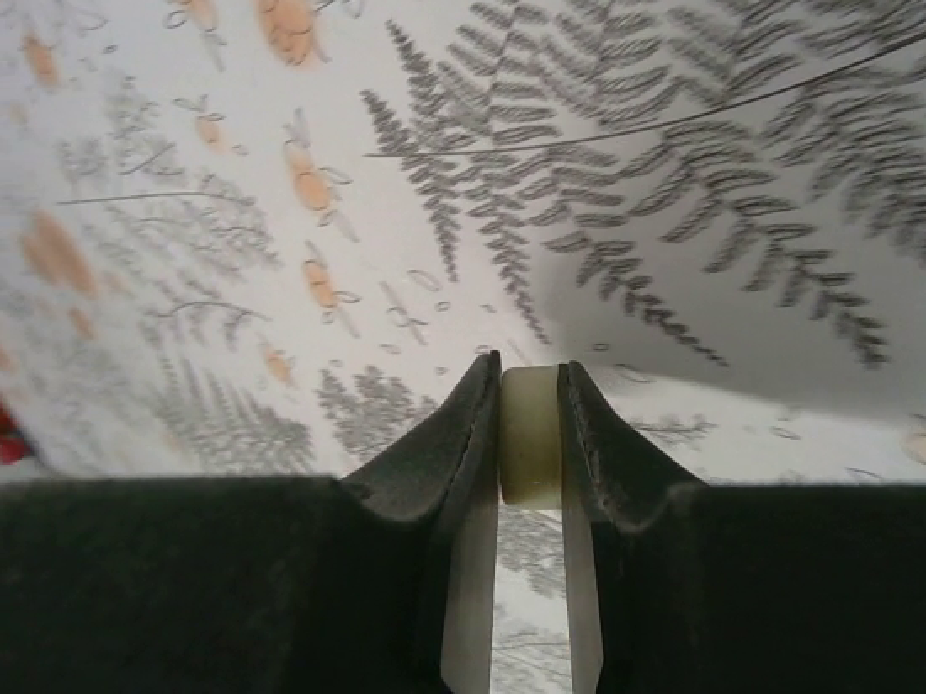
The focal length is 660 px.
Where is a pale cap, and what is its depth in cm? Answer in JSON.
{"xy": [531, 428], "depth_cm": 13.0}
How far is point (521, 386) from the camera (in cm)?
13.7
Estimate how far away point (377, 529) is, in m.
0.043
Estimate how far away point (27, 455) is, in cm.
67.7
